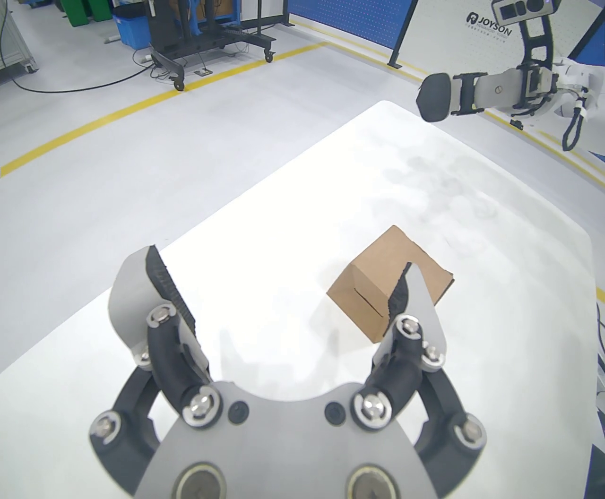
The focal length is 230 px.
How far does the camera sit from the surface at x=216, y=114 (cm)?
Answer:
151.2 cm
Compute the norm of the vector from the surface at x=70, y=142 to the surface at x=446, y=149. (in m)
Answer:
1.840 m
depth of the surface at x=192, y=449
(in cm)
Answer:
4.9 cm
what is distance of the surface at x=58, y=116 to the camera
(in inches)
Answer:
53.0 in
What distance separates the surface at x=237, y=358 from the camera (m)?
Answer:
0.227 m
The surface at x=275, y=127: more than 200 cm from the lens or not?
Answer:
nope
